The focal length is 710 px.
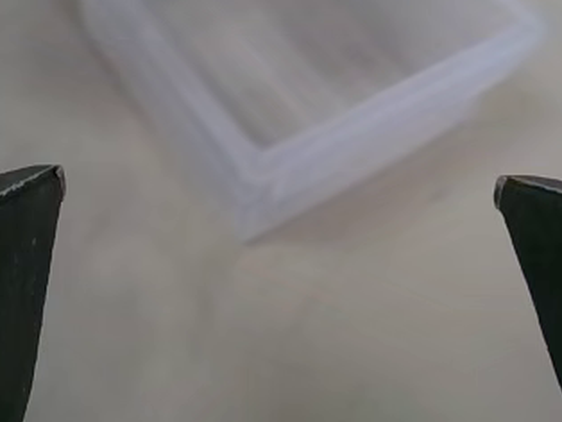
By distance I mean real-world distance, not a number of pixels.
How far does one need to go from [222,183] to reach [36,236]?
0.289ft

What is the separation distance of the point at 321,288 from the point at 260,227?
0.020 m

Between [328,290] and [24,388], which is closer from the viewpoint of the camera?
[24,388]

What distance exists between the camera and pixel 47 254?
9.7cm

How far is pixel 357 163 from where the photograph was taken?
18.6 centimetres

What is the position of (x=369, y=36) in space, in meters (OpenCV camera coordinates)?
(0.028, -0.055, 0.222)

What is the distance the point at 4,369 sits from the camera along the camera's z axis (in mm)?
77

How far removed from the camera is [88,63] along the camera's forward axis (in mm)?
195

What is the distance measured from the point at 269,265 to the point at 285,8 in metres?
0.093

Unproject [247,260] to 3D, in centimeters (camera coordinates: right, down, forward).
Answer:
(-0.8, 1.2, 17.2)

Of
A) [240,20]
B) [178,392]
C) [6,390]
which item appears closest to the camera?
[6,390]

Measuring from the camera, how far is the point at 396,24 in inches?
8.82

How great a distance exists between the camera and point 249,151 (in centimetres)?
16.5

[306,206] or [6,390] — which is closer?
[6,390]

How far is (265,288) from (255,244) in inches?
0.47

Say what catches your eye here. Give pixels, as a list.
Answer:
- clear box (306, 61)

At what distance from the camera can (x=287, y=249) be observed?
0.176 meters

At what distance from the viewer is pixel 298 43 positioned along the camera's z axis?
0.216 metres
